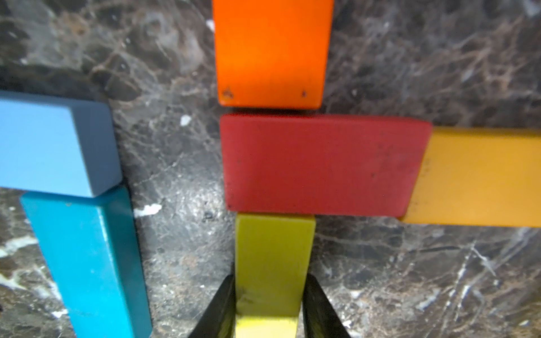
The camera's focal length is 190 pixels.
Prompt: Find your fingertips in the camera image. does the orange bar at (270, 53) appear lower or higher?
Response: higher

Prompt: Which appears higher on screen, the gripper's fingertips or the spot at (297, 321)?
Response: the gripper's fingertips

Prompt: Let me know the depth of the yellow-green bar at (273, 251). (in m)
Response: 0.072

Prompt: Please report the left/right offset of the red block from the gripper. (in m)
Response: 0.016 right

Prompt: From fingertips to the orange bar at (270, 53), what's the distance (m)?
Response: 0.092

